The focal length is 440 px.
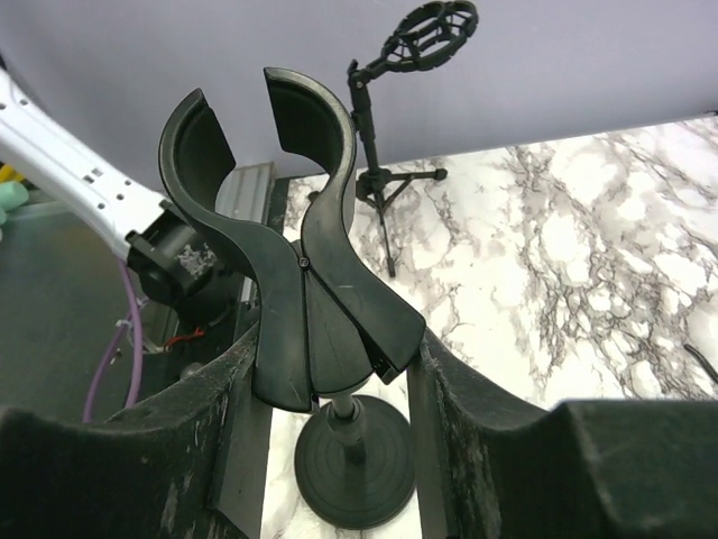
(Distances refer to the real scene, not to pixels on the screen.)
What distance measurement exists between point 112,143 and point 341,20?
1.315 feet

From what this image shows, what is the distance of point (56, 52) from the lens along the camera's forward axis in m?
0.58

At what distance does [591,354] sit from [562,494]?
0.43 meters

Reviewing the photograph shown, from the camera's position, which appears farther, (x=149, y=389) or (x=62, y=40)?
(x=62, y=40)

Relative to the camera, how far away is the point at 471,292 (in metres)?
0.49

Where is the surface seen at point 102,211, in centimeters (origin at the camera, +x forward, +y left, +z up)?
(39.4, 23.4, 5.4)

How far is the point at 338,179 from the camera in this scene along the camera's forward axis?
0.12 m

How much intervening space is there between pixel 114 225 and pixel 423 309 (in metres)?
0.32

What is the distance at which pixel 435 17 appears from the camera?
445 mm

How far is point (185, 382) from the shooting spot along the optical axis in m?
0.09

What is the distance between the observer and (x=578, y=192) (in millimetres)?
568

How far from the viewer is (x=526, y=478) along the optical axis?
0.05 meters

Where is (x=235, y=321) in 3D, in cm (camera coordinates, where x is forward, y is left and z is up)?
(51.6, 14.9, -5.8)

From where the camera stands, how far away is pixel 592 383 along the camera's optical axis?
0.41 meters

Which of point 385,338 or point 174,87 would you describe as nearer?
point 385,338

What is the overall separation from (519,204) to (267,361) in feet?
1.73

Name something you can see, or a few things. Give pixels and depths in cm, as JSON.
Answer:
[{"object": "stand clip", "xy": [303, 270], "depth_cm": 11.4}]

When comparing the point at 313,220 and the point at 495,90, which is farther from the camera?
the point at 495,90
